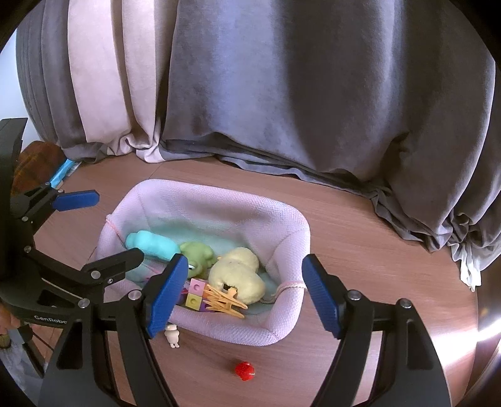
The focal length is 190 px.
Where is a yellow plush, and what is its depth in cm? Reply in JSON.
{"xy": [235, 269], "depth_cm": 18.7}
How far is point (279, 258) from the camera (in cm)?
19.3
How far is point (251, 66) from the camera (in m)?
0.263
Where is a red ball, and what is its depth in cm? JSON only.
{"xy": [244, 369], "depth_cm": 15.9}
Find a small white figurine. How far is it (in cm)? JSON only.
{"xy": [171, 332], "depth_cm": 19.6}
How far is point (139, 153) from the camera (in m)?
0.463
